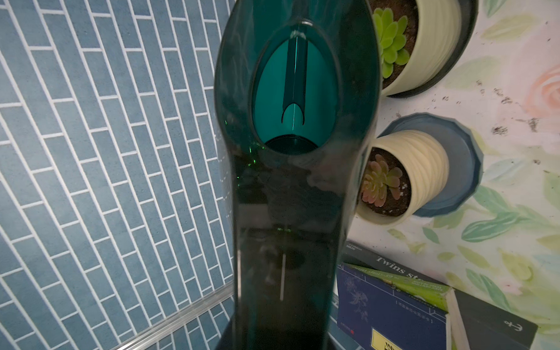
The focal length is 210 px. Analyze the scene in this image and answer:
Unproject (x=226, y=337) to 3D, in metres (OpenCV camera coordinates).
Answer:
(-0.018, 0.051, 0.067)

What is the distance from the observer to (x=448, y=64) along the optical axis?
0.826 feet

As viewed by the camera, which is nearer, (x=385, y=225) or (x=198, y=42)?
(x=385, y=225)

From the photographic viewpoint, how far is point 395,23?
8.39 inches

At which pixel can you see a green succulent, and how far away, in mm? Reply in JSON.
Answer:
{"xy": [390, 40], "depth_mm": 218}

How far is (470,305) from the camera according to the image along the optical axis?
284mm

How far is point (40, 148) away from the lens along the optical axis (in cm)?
42.4

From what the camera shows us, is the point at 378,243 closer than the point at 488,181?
No

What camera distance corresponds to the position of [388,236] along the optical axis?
0.382 metres

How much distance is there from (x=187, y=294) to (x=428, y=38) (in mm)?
763

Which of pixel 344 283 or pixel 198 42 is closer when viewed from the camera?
pixel 344 283

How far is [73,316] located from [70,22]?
2.042 ft

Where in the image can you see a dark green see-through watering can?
[293,166]

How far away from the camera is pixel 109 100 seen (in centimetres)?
48.1

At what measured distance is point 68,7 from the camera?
17.01 inches

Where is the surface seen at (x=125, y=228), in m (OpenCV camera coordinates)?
(-0.395, 0.128, 0.520)

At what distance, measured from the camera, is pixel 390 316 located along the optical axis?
0.324 m

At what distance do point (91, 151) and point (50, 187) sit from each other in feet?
0.340

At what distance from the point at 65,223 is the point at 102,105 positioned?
26.2 cm

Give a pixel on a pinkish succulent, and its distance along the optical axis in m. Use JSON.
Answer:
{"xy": [378, 183], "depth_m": 0.275}
